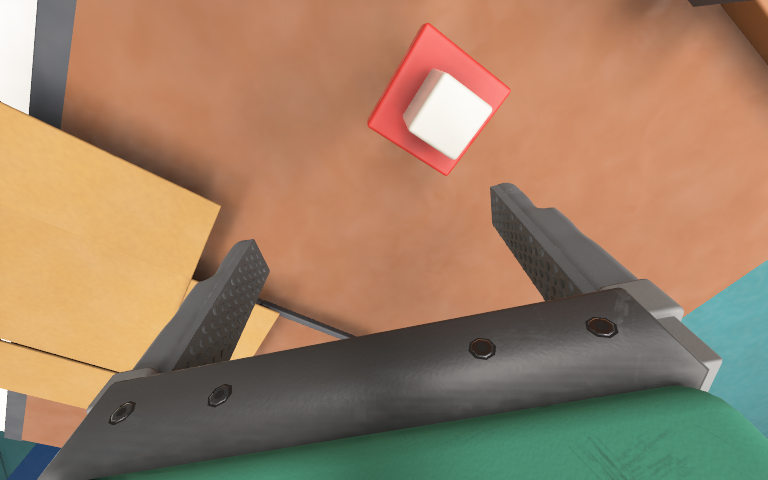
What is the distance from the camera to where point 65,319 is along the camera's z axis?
0.33 meters

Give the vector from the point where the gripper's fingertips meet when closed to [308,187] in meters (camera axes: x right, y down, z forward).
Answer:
(-0.065, -0.044, 0.146)

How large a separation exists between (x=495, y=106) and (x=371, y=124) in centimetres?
6.5

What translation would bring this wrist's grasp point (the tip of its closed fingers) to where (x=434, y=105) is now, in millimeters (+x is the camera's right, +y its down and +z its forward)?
(27, -54, -14)

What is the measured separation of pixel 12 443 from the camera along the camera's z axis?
2020 millimetres

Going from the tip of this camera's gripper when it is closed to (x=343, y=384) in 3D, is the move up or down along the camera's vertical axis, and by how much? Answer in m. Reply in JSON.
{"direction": "down", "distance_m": 0.030}

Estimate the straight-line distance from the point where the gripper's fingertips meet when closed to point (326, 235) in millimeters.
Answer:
181

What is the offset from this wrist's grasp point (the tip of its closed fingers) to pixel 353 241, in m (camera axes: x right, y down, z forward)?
(-0.026, 0.006, 0.178)

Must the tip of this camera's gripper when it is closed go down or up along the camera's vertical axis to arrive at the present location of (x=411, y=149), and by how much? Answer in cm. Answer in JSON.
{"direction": "up", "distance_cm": 4.6}

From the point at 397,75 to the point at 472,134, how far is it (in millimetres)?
49

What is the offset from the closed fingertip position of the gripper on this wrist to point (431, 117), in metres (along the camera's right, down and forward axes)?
(0.026, -0.050, -0.011)

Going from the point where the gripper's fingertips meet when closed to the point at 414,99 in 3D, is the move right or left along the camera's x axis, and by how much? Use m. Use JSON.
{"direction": "right", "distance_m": 0.020}

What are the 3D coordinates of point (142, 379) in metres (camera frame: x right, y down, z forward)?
(-0.053, 0.030, 0.070)

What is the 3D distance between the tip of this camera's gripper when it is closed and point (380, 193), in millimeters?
157

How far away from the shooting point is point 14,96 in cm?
49.1

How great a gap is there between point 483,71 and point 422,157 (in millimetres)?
51

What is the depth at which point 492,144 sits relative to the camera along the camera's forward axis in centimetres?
28.5

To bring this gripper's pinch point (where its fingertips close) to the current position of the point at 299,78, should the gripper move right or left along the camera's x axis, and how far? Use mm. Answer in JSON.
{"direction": "left", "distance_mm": 61}

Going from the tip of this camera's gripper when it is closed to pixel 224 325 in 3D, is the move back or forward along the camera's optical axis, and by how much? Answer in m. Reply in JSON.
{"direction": "back", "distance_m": 0.036}

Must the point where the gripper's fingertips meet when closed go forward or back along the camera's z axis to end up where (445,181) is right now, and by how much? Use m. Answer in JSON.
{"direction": "forward", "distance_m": 0.148}
